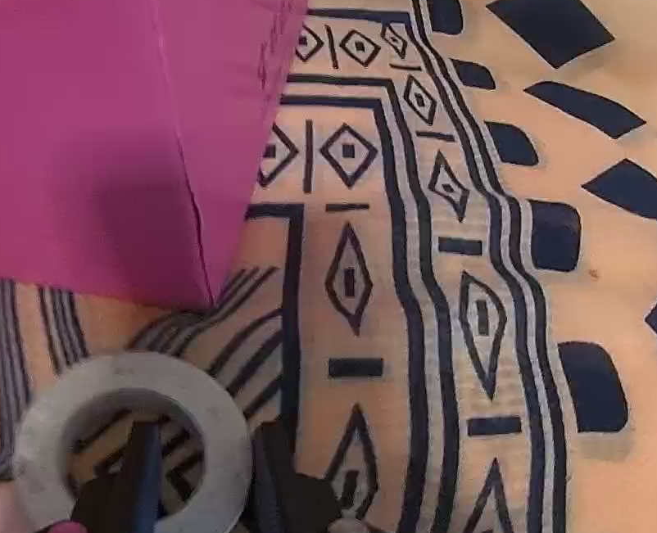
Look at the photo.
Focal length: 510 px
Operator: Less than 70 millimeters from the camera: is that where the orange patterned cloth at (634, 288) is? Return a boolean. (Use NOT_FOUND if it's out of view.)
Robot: false
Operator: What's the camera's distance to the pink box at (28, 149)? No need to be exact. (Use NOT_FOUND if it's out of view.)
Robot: It's 101 millimeters away.
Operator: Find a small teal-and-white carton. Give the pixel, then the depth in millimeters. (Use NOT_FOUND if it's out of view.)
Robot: NOT_FOUND
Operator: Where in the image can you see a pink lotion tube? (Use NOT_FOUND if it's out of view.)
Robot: NOT_FOUND
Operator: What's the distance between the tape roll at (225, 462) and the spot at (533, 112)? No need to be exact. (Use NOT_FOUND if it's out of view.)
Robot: 230 millimeters
